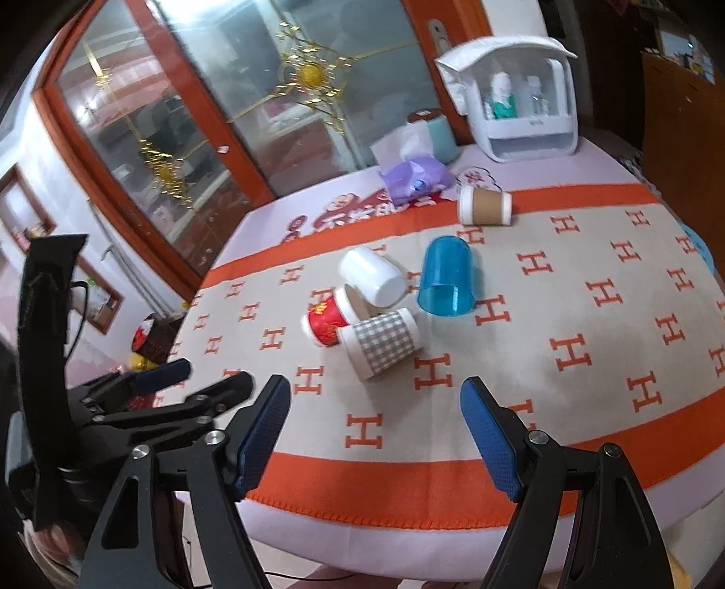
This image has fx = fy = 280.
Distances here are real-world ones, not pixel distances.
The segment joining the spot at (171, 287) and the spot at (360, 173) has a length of 123.7 centimetres.
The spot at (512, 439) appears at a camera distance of 7.0 centimetres.
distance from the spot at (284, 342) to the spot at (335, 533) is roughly 31.0 centimetres
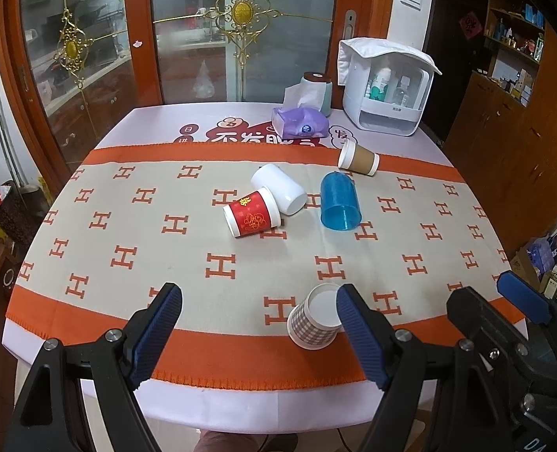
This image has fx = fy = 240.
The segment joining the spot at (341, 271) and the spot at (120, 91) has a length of 139.8 centimetres.
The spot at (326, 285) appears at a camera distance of 27.4 centimetres.
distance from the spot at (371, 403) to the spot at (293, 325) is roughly 17.1 centimetres
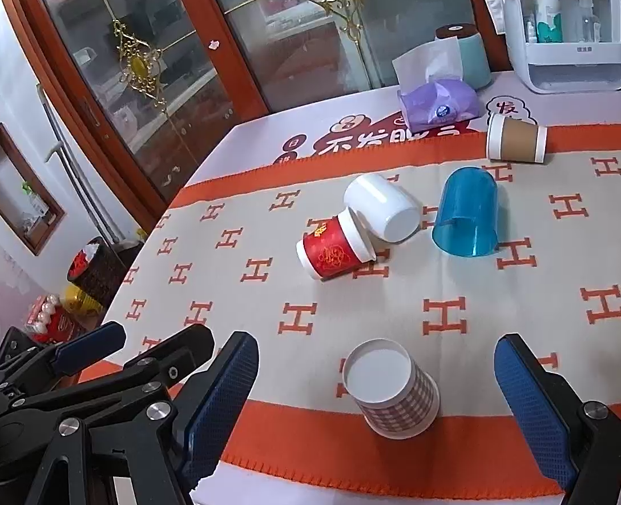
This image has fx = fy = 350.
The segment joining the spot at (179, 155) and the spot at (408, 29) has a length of 130.8 centimetres.
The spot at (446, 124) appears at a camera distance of 58.4 centimetres.
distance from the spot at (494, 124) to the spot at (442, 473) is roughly 44.9 centimetres
